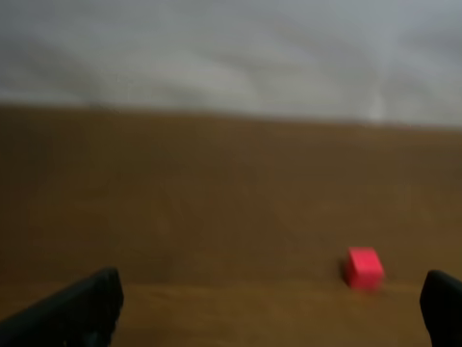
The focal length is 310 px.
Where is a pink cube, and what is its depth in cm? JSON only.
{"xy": [365, 269], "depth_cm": 29.4}
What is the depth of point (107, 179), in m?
0.41
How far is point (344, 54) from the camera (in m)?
0.56
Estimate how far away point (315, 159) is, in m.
0.50
